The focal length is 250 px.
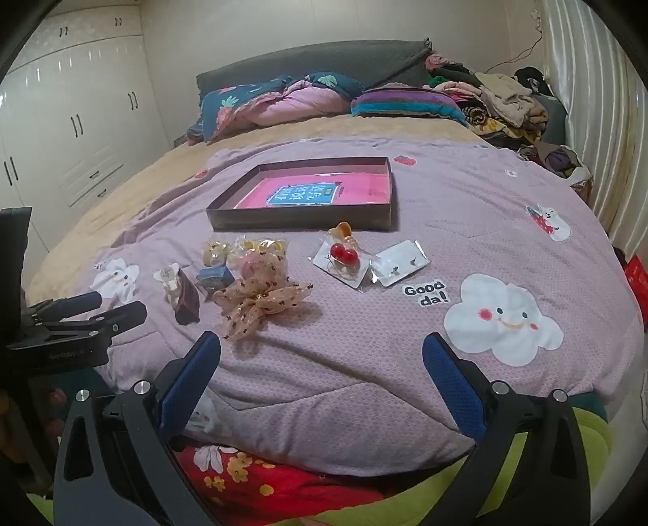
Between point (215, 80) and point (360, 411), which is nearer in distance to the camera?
point (360, 411)

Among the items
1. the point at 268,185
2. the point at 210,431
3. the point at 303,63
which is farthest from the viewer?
the point at 303,63

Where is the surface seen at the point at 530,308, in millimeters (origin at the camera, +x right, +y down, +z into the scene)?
(232, 48, 201)

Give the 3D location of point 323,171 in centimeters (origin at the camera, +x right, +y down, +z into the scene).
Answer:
(0.5, -21.1, 52.8)

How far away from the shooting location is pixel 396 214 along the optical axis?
365 millimetres

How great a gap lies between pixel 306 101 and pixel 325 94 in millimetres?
113

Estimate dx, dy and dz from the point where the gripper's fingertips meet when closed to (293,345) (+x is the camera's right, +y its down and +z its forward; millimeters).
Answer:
(-26, 36, 88)

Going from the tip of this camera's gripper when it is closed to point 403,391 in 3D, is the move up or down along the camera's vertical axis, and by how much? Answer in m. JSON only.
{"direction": "down", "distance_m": 0.071}

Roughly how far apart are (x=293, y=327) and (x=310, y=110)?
138.6 cm

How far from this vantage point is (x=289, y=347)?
0.722ft

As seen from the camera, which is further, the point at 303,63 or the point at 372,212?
the point at 303,63

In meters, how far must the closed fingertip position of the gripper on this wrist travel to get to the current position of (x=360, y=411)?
0.116

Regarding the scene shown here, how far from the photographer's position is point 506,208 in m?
0.341

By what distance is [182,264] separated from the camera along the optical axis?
1.124ft

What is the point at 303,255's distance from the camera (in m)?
0.318

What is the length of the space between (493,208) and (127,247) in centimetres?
72.3

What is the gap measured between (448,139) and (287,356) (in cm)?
87.5

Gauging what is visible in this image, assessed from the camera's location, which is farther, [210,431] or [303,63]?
[303,63]

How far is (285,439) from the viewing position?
200 millimetres

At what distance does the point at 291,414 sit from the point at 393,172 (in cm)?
47.3

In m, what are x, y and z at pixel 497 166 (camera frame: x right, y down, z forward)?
(0.453, -0.257, 0.486)

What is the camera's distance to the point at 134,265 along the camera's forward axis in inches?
14.74

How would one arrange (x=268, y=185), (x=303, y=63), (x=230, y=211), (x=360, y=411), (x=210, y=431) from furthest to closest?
(x=303, y=63), (x=268, y=185), (x=230, y=211), (x=210, y=431), (x=360, y=411)

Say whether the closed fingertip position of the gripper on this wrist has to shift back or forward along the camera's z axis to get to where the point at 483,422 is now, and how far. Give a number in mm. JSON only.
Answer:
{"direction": "back", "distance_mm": 75}

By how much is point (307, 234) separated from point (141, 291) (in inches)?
11.00

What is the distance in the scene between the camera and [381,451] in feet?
0.595

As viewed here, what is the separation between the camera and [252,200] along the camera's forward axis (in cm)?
47.7
